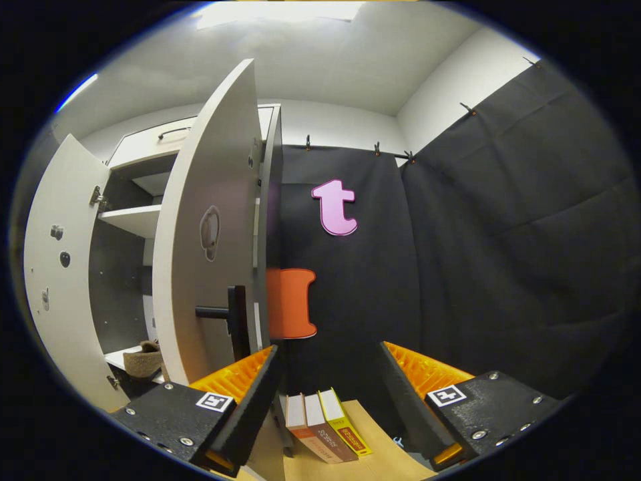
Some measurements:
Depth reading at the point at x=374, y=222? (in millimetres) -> 886
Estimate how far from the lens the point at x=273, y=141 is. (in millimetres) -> 410
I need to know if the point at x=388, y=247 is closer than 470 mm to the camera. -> No.
